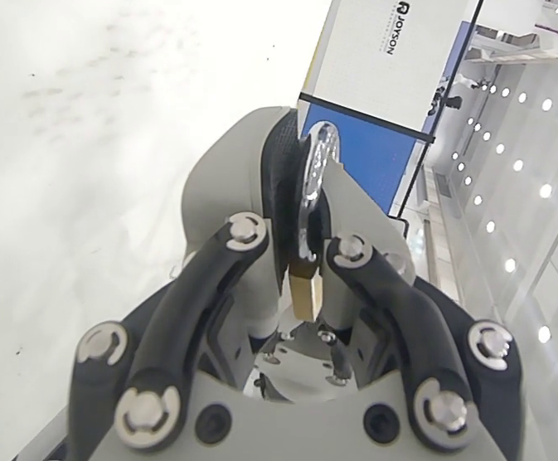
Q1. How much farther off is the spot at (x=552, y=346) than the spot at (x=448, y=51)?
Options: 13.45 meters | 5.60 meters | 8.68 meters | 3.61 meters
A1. 5.60 meters

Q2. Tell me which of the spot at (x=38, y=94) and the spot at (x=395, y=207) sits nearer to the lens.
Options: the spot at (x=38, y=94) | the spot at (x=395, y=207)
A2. the spot at (x=38, y=94)

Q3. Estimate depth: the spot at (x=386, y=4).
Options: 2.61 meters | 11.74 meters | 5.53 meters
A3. 2.61 meters

